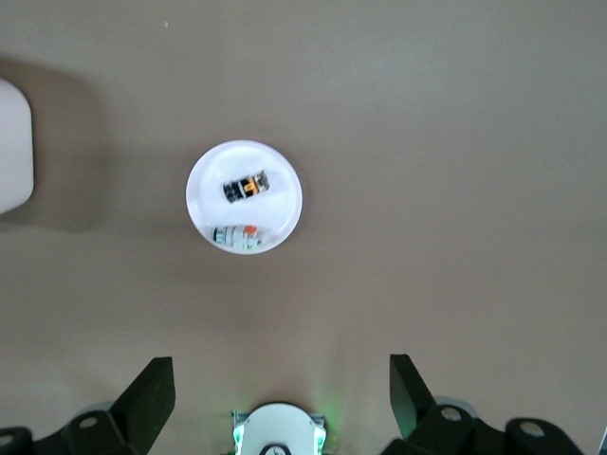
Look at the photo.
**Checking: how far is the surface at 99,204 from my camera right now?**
Roughly 61.0 centimeters.

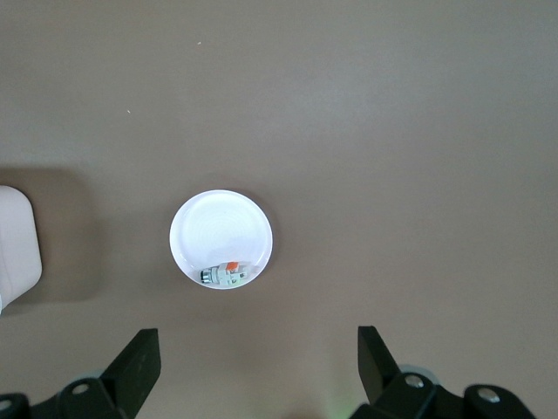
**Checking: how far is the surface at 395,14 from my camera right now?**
Roughly 54.8 centimeters.

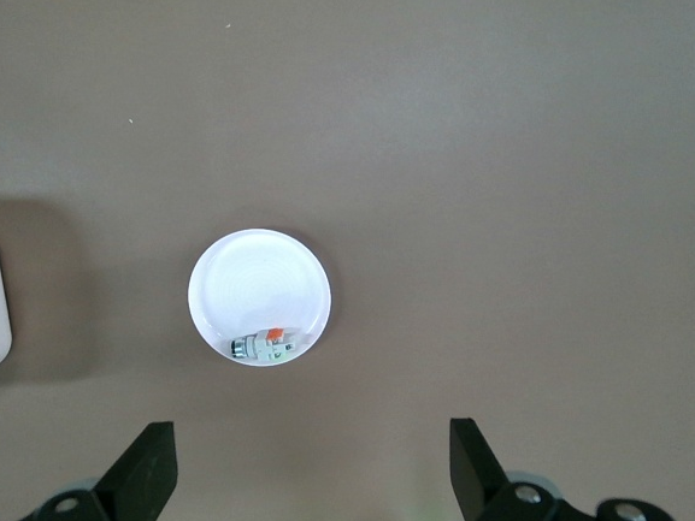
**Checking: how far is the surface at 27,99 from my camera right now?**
Roughly 57.1 centimeters.

